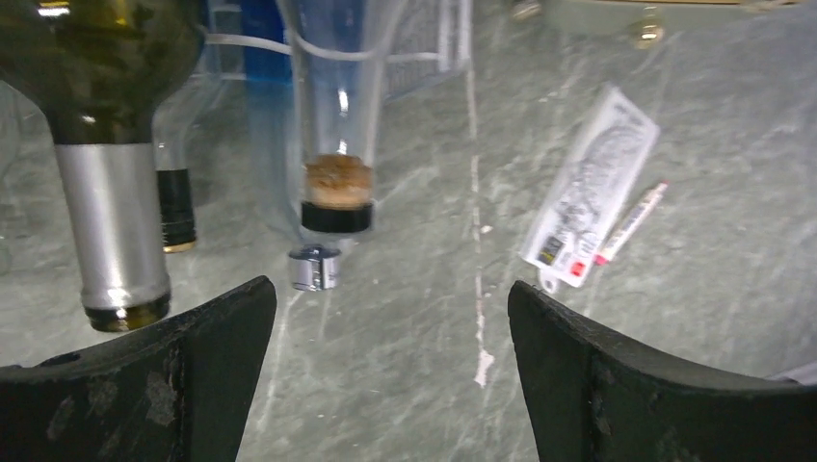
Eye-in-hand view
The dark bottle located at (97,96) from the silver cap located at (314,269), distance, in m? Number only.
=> 0.154
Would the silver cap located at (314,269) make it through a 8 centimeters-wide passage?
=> Yes.
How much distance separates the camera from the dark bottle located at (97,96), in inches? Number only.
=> 5.1
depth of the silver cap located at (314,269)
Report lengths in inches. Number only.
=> 10.4
